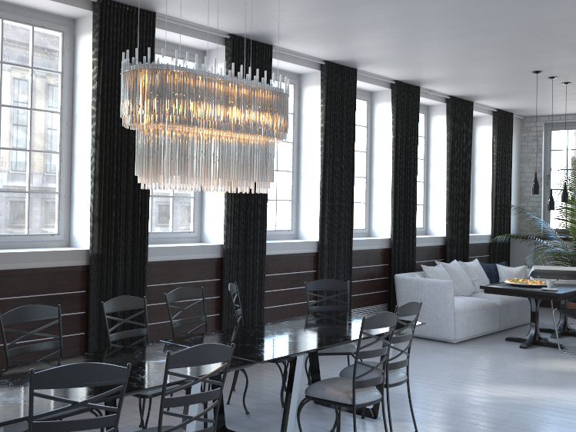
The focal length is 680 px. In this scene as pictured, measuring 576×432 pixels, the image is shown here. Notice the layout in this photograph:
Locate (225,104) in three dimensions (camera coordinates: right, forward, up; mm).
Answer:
(-370, 4023, 665)

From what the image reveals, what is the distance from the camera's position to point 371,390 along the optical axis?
4.37 metres

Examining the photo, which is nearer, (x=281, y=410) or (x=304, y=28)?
(x=281, y=410)

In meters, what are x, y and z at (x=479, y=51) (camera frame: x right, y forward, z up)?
(2.06, 7.35, 1.77)

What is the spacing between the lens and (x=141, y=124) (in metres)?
3.81

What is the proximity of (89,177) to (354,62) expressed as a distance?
366cm

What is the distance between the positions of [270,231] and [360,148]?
2.11 m

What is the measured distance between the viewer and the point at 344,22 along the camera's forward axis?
20.5 ft

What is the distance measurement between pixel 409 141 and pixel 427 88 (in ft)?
2.92

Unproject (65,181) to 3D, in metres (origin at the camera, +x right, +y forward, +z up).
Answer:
(-1.92, 5.82, 0.30)

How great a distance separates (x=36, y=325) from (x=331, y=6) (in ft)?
11.7

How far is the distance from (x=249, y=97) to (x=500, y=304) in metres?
6.14

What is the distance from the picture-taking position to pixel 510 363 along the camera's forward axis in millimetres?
7274

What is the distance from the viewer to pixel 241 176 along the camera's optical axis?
4.24m

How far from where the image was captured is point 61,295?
5.45 meters

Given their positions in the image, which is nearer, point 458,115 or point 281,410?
point 281,410

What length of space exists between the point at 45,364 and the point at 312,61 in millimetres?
5096

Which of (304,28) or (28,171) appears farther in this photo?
(304,28)

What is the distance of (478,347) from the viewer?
8.08 metres

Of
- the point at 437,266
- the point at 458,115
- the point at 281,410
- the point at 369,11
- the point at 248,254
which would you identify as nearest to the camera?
the point at 281,410

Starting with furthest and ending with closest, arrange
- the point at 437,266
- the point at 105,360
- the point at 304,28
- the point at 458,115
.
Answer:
the point at 458,115 > the point at 437,266 > the point at 304,28 > the point at 105,360

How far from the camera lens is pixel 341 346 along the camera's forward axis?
18.9ft

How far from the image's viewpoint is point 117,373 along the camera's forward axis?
281 centimetres
